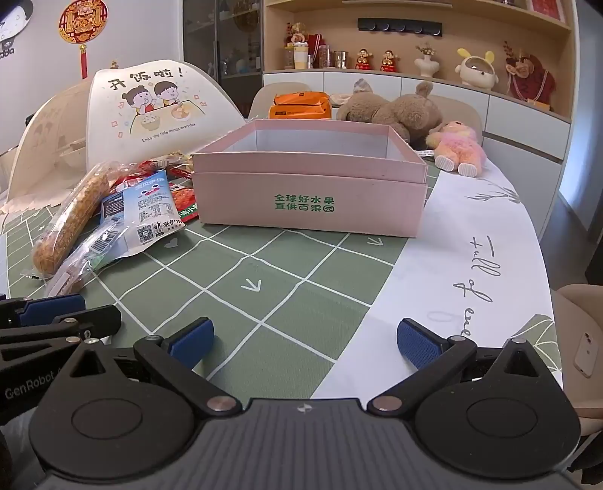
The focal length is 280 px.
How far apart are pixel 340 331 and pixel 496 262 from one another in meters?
0.157

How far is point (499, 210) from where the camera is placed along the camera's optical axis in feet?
0.935

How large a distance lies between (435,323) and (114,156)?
498mm

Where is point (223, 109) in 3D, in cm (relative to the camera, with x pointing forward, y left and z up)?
(53.2, 17.6, 31.3)

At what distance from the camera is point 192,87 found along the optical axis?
0.487 m

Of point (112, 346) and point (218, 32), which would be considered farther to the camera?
point (218, 32)

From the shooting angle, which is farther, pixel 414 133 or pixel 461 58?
pixel 461 58

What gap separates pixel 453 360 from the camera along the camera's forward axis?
7.0 centimetres

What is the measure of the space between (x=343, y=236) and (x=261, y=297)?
0.096 metres

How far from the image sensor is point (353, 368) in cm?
13.4

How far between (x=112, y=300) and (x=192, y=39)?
2278mm

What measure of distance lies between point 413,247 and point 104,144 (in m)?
0.483

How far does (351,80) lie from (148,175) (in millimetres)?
1250

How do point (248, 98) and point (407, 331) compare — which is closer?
point (407, 331)

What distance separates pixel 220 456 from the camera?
4.0 centimetres

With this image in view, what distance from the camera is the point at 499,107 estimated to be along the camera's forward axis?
34.53 inches

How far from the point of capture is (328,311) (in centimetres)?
16.8

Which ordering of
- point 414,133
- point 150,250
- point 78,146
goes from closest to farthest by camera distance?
point 150,250
point 414,133
point 78,146

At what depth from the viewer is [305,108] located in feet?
2.022

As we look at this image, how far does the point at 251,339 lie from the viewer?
15.0cm

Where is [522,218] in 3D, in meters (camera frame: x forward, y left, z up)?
(0.264, -0.264, 0.045)

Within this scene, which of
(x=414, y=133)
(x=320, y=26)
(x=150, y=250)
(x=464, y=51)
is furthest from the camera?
(x=320, y=26)

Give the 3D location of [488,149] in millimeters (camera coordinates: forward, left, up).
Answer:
(1002, -828, 476)
